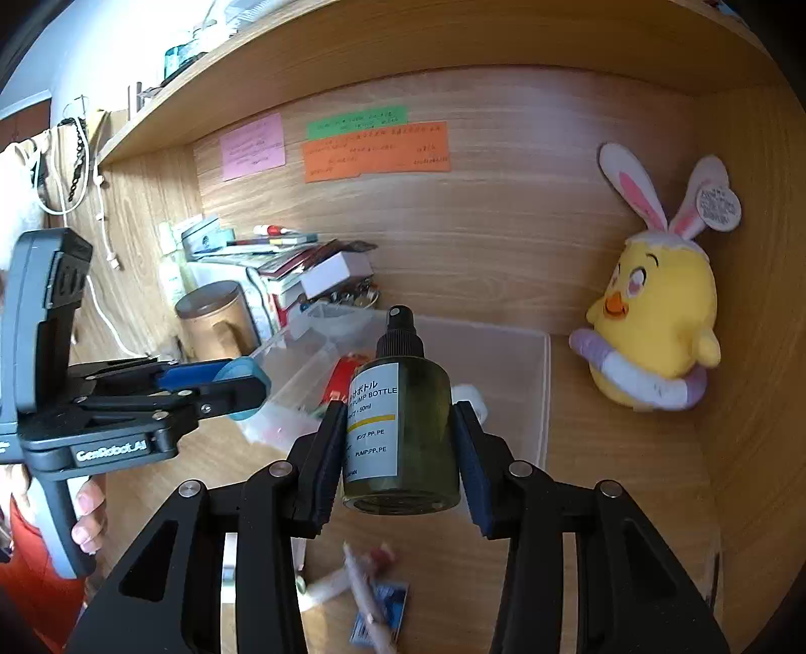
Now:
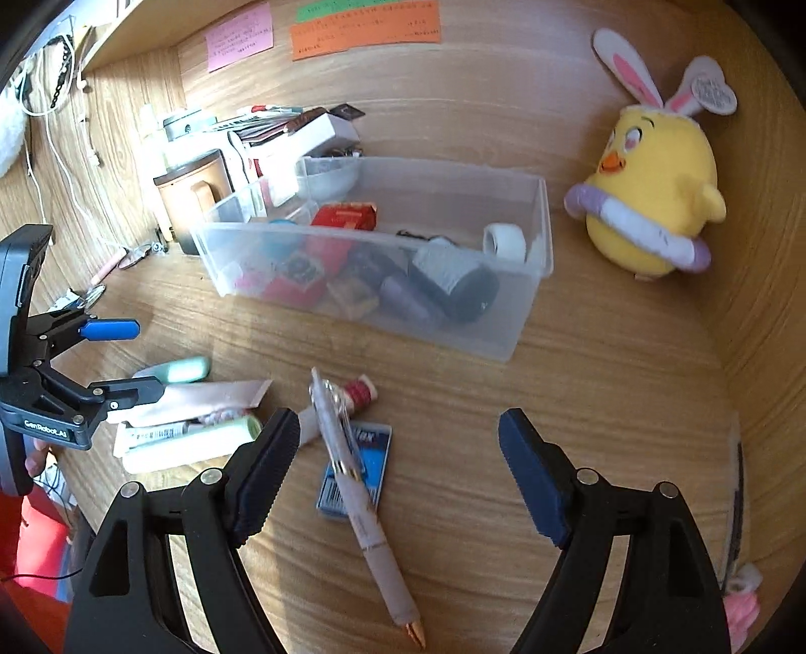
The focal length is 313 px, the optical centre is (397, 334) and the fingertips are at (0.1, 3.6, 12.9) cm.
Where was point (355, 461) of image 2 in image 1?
[379, 609]
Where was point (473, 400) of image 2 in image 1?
[475, 560]
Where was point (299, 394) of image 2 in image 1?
[330, 551]
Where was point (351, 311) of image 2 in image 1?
[373, 482]
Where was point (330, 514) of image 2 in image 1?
[361, 646]
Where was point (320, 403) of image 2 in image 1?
[349, 563]
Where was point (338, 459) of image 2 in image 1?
[365, 607]
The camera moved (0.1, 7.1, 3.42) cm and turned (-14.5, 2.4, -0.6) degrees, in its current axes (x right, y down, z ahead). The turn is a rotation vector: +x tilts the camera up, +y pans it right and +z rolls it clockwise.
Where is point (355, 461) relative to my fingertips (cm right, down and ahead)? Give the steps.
Match in image 1: (379, 609)
Lens distortion: too large to triangulate
Depth by eye ~ 13.3 cm
Right of the camera ~ -1.9 cm
Down from the camera ~ 5.8 cm
From the fingertips = (right, down, depth) - fingertips = (-1.9, 5.8, 13.3) - (0.1, 3.6, 12.9) = (-2.0, 2.2, 0.4) cm
Is that point where the fingertips would close? no
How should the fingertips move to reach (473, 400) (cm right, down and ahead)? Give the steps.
Match in image 1: (475, 560)
Lens distortion: too large to triangulate
Depth by eye ~ 17.0 cm
Right of the camera ~ 4.3 cm
Down from the camera ~ 3.7 cm
From the fingertips = (right, down, depth) - fingertips = (4.3, 3.7, 17.0) - (0.1, 3.6, 12.9) = (4.2, 0.1, 4.1) cm
Is that point where the fingertips would close? no
